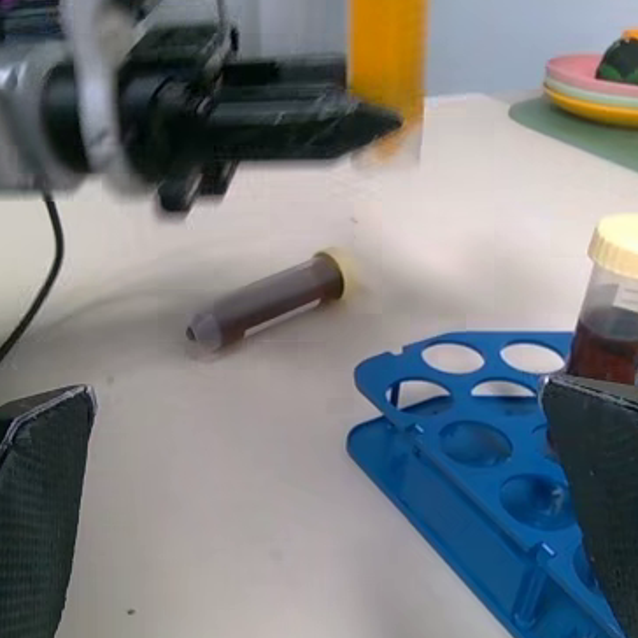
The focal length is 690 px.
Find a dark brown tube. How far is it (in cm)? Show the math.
Location: (265, 300)
Edge pixels: (256, 280), (274, 320)
Size in the image = sqrt((274 - 256)^2 + (320 - 280)^2) = 44 px
Physical size: about 2.6 cm
Depth = focal length * physical size / size in the image = 690 * 2.6 / 44 = 40.8 cm
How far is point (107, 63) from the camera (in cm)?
25.0
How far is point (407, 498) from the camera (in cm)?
28.5
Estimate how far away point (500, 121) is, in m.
0.75
